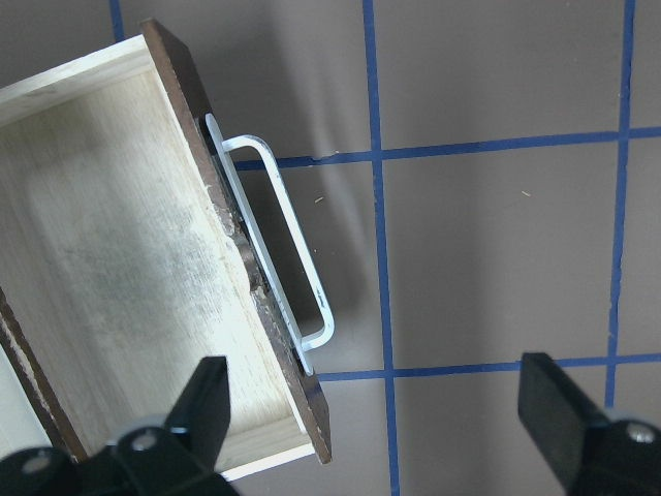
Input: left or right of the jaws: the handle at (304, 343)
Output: left
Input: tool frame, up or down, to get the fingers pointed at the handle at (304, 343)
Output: down
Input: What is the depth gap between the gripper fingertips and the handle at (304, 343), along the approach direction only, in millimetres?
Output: 190
